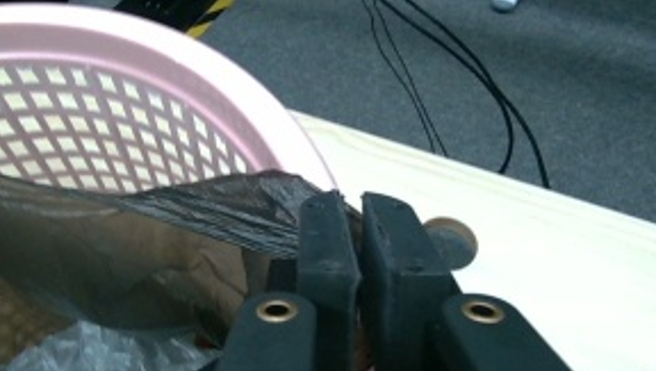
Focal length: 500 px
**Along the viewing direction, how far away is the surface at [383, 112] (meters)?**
1.328 m.

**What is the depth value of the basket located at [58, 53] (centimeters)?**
18.3 cm.

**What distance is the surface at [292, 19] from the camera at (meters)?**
1.567 m.

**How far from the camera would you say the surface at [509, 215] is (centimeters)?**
41.6 cm.

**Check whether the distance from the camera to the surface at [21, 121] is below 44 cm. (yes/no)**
Yes.

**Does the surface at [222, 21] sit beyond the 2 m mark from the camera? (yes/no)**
No.

